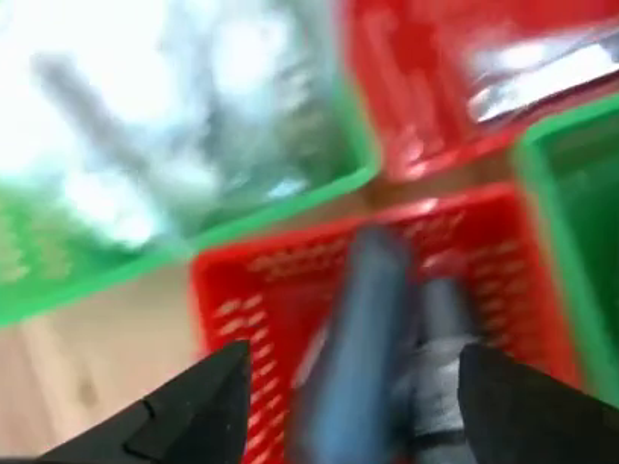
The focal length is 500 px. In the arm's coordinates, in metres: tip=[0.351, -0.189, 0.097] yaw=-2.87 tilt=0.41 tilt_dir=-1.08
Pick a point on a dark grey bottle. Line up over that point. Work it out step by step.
Dark grey bottle: pixel (345, 378)
Spot straight below the gripper: (356, 342)
Gap right in the picture ≈ -0.004 m
Gap up in the picture ≈ -0.011 m
Picture right, in the arm's axes = (cos(yaw), sin(yaw)) = (cos(-2.87), sin(-2.87)) = (-0.963, -0.268)
Picture up, in the arm's axes = (-sin(yaw), cos(yaw)) = (0.268, -0.963)
Move = gap right * picture right + gap up * picture up = -0.004 * (-0.963, -0.268) + (-0.011) * (0.268, -0.963) = (0.001, 0.012) m
Target = tip + move = (0.351, -0.189) + (0.001, 0.012) = (0.352, -0.177) m
Length of the move = sqrt(0.001^2 + 0.012^2) = 0.012 m
Lined up before moving (within 0.02 m)? 0.012 < 0.02, so yes
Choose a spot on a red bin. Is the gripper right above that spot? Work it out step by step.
Red bin: pixel (263, 281)
Spot straight below the gripper: (356, 342)
Gap right in the picture ≈ -0.037 m
Gap up in the picture ≈ 0.020 m
Picture right, in the arm's axes = (cos(yaw), sin(yaw)) = (cos(-2.87), sin(-2.87)) = (-0.963, -0.268)
Picture up, in the arm's axes = (-sin(yaw), cos(yaw)) = (0.268, -0.963)
Move = gap right * picture right + gap up * picture up = -0.037 * (-0.963, -0.268) + 0.020 * (0.268, -0.963) = (0.041, -0.009) m
Target = tip + move = (0.351, -0.189) + (0.041, -0.009) = (0.392, -0.198) m
Length of the move = sqrt(0.041^2 + (-0.009)^2) = 0.042 m
Lined up (within 0.02 m)? 0.042 >= 0.02, so no
